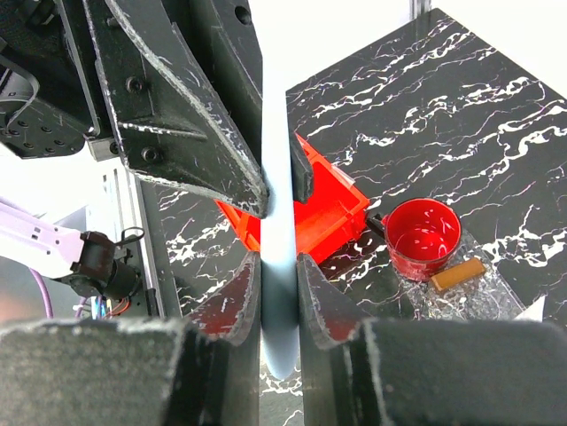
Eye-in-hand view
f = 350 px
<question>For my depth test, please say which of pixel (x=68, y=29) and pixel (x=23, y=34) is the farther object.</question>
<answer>pixel (x=23, y=34)</answer>
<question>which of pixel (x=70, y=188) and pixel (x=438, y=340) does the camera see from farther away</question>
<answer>pixel (x=70, y=188)</answer>
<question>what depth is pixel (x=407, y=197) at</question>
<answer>54 cm</answer>
